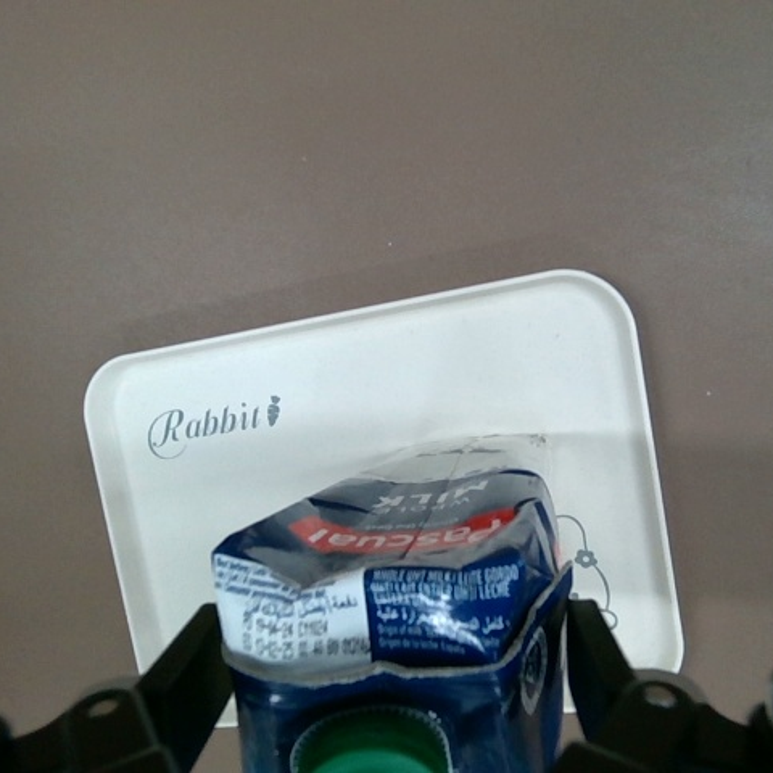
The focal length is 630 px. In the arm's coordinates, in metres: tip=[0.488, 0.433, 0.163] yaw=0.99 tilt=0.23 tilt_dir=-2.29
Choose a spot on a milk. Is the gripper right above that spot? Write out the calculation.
Milk: pixel (388, 622)
Going straight down, the gripper lands at: (399, 615)
Error right in the picture ≈ 0.010 m
Error up in the picture ≈ 0.019 m
Picture right, in the arm's axes = (cos(yaw), sin(yaw)) = (cos(0.99), sin(0.99)) = (0.549, 0.836)
Picture up, in the arm's axes = (-sin(yaw), cos(yaw)) = (-0.836, 0.549)
Move = error right · picture right + error up · picture up = 0.010 · (0.549, 0.836) + 0.019 · (-0.836, 0.549) = (-0.010, 0.019) m
New position = tip + move = (0.488, 0.433) + (-0.010, 0.019) = (0.478, 0.452) m
Distance to move = √((-0.010)² + 0.019²) = 0.021 m
Lined up (within 0.02 m)? 0.021 ≥ 0.02, so no
